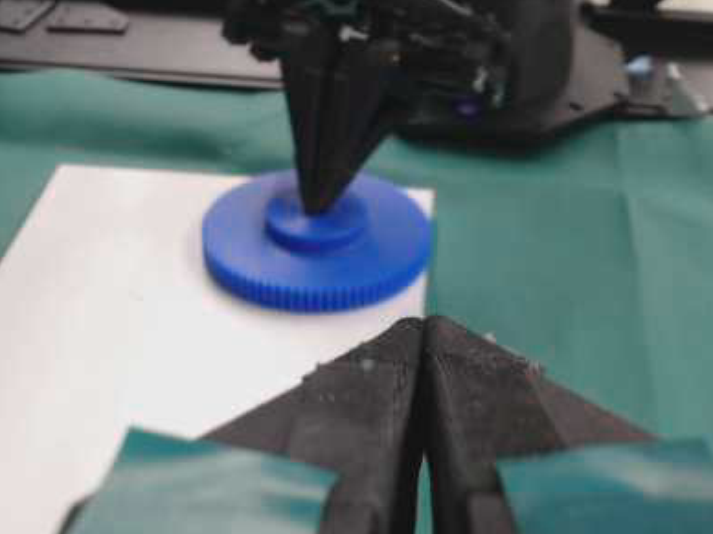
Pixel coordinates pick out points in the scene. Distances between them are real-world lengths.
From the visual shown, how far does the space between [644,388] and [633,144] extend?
0.789 feet

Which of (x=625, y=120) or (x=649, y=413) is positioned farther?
(x=625, y=120)

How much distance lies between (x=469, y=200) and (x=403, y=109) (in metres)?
0.095

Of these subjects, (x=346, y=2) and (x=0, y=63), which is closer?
(x=346, y=2)

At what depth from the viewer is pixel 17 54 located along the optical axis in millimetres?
848

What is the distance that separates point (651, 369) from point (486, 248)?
0.126 metres

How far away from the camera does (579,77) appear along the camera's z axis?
77.7 cm

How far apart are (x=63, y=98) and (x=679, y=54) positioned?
44.3cm

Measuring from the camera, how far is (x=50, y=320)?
57.5cm

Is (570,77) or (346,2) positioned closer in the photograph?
(346,2)

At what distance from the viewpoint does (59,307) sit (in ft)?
1.916

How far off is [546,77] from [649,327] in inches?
9.05

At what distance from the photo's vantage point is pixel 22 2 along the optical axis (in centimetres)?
93.0

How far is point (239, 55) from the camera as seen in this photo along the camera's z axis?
85.7cm

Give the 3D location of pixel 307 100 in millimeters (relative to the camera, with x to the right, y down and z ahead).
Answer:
(-24, -82, 576)

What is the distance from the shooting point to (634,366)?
55.2cm

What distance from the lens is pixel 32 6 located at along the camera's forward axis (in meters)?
0.923

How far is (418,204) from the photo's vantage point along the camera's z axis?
0.649m

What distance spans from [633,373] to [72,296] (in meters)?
0.279

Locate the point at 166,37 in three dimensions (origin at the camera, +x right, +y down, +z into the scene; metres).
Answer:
(-0.142, -0.172, 0.884)

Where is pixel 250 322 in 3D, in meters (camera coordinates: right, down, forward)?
(-0.052, 0.027, 0.576)
